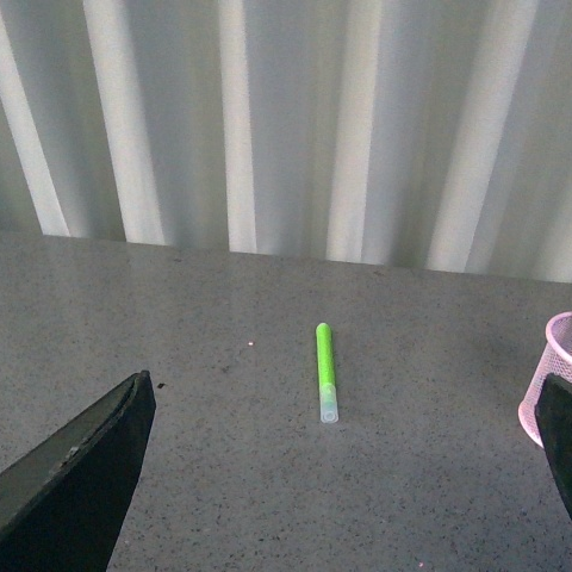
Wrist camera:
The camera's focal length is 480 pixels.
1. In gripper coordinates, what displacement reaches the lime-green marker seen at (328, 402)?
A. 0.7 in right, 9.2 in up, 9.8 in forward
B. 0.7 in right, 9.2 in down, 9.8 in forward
B
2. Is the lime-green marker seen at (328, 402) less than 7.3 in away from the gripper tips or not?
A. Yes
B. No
B
